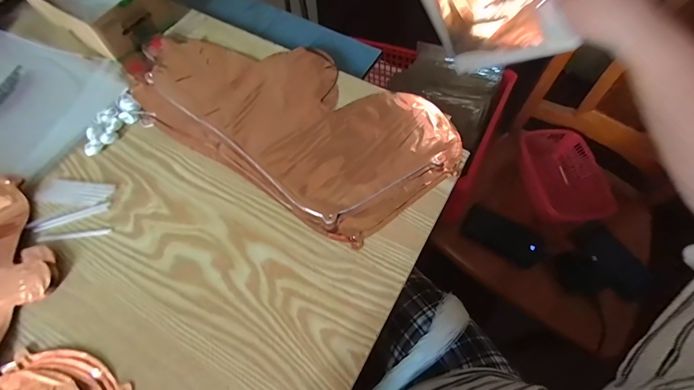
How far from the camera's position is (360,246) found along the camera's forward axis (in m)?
0.372

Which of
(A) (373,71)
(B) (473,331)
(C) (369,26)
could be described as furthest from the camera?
(C) (369,26)

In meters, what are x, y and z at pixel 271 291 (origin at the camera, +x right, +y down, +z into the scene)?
(-0.081, 0.103, 0.355)

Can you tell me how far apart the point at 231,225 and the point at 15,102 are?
399 mm

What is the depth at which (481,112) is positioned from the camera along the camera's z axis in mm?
725

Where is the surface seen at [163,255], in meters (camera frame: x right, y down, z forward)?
(-0.209, 0.069, 0.378)

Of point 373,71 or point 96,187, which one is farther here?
point 373,71

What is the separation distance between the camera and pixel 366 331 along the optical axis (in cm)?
33.4

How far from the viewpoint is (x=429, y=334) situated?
1.638 ft

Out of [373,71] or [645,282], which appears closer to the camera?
[645,282]

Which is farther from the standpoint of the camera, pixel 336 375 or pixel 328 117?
pixel 328 117

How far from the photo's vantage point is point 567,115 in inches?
31.15

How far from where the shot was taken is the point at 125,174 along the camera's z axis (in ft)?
1.403

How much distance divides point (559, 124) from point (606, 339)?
480 mm

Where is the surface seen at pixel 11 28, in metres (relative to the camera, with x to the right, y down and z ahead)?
(-0.577, -0.287, 0.569)

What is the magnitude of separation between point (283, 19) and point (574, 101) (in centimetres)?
67.8

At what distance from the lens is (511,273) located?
692mm

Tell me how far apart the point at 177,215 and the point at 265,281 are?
0.458 feet

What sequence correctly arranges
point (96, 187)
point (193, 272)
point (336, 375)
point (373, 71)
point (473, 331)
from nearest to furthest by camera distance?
point (336, 375)
point (193, 272)
point (96, 187)
point (473, 331)
point (373, 71)

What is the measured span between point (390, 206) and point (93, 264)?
1.136 feet

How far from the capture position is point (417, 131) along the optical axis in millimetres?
435

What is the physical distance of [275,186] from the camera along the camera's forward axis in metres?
0.409

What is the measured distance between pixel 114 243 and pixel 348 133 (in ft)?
1.017
